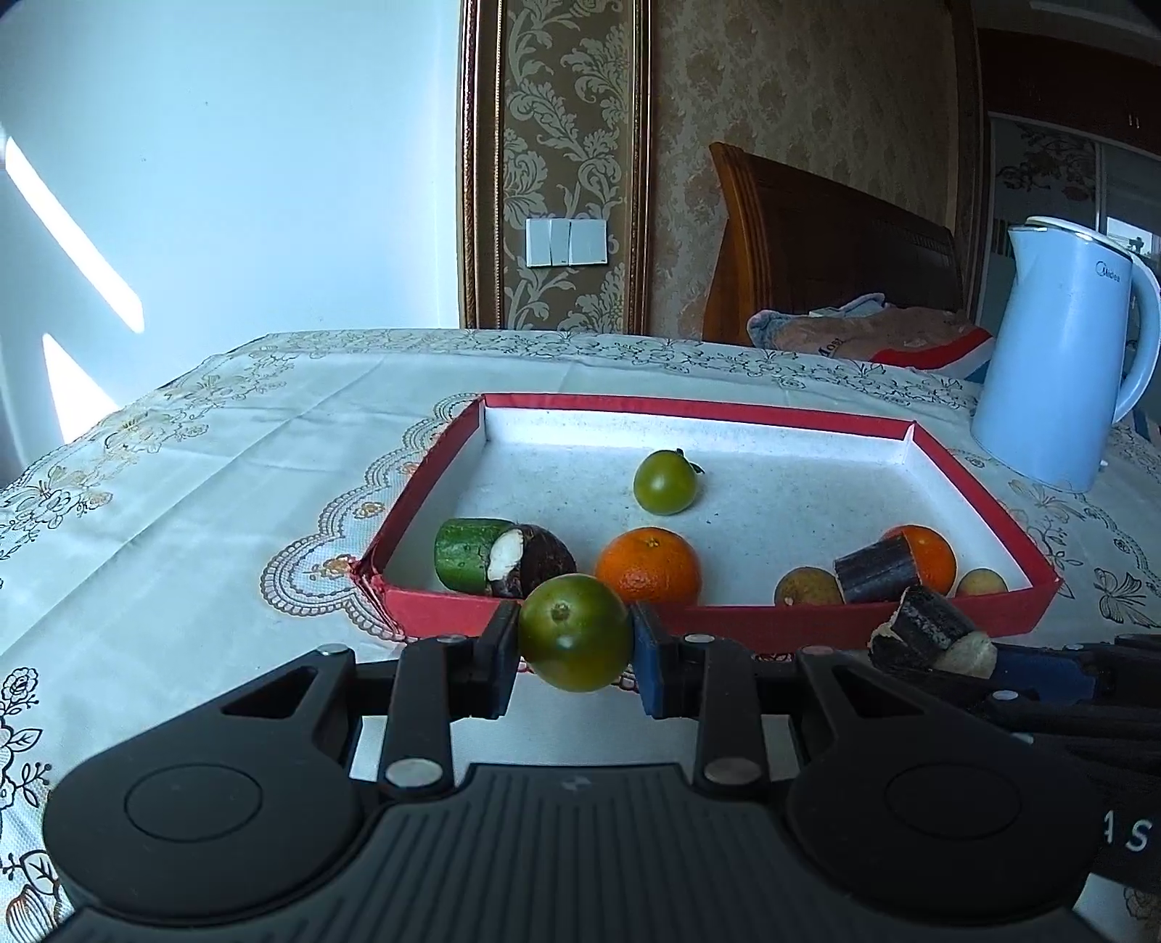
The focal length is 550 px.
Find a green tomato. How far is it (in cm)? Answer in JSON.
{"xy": [667, 476], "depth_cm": 28.2}
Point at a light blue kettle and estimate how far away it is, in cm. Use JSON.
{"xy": [1030, 394], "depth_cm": 34.7}
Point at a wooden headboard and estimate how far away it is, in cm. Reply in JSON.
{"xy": [804, 240], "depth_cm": 124.7}
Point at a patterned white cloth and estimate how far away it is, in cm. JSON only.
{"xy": [179, 551], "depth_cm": 24.7}
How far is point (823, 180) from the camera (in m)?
1.313
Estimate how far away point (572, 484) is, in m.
0.323
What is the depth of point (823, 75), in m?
1.203
